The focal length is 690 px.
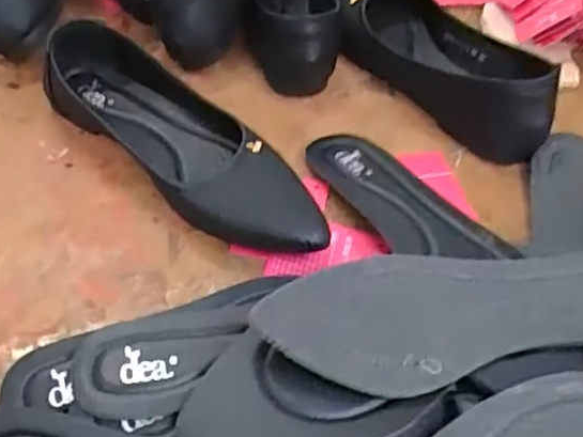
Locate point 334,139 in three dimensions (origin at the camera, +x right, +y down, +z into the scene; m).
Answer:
(0.030, -0.059, 0.515)

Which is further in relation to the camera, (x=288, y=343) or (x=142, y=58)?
(x=142, y=58)

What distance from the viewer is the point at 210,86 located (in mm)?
555

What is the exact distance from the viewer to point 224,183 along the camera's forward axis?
43.4 centimetres

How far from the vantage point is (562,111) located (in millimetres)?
551

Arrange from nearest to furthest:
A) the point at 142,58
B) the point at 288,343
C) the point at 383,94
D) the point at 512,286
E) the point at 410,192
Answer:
the point at 288,343 → the point at 512,286 → the point at 410,192 → the point at 142,58 → the point at 383,94

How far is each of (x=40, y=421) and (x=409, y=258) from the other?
0.22 meters

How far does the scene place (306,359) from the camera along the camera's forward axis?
0.36 meters

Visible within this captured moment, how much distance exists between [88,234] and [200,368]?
126 mm

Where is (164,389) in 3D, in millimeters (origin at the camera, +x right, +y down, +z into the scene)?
(-68, 90, 367)

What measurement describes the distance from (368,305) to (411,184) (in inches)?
4.28

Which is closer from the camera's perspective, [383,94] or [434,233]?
[434,233]

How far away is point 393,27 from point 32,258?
0.36 meters

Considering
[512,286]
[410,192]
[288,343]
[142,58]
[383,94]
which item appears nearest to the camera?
[288,343]

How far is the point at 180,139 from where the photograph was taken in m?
0.49

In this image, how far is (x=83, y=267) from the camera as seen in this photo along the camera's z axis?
0.42 metres

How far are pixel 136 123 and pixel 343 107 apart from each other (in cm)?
16.3

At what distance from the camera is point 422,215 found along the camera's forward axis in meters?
0.45

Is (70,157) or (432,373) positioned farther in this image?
(70,157)

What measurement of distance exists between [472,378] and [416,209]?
0.11 m

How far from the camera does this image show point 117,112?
504 mm

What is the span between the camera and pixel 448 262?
1.388 feet

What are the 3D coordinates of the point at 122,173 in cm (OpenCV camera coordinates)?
(-12.2, -3.2, 48.2)
